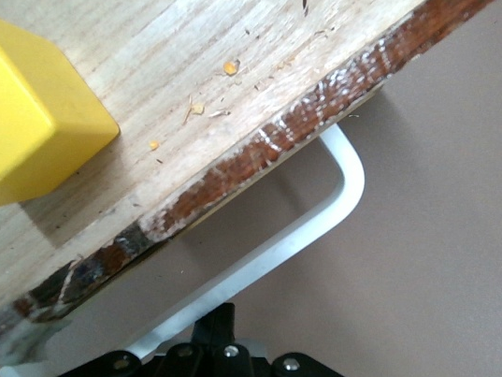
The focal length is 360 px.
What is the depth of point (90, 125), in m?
0.14
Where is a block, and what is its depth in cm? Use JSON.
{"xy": [21, 122], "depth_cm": 11.3}
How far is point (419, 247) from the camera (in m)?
0.26
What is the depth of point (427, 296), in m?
0.26
